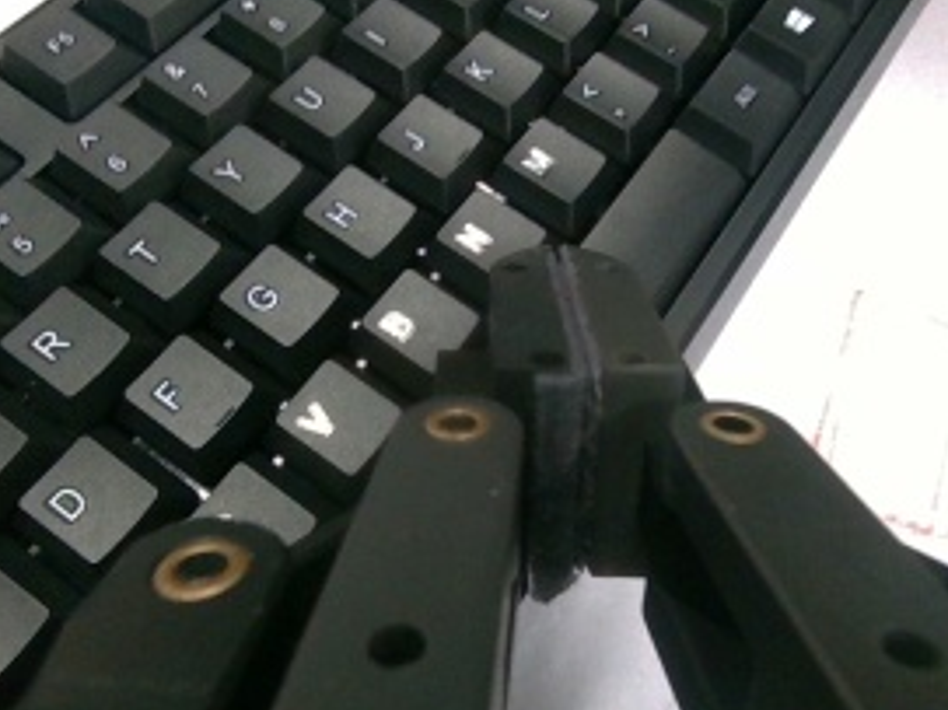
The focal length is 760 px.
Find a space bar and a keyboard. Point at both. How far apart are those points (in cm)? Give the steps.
Space bar: pixel (655, 229), depth ≈ 12.5 cm
Keyboard: pixel (127, 271), depth ≈ 11.2 cm
Offset across the image ≈ 8.1 cm
Depth offset = 12.5 - 11.2 = 1.3 cm
Straight-line distance = √(offset across the image² + depth offset²) = √(8.1² + 1.3²) = 8.2 cm
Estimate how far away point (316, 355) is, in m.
0.113
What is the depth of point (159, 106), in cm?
12.6
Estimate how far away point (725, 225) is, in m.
0.131
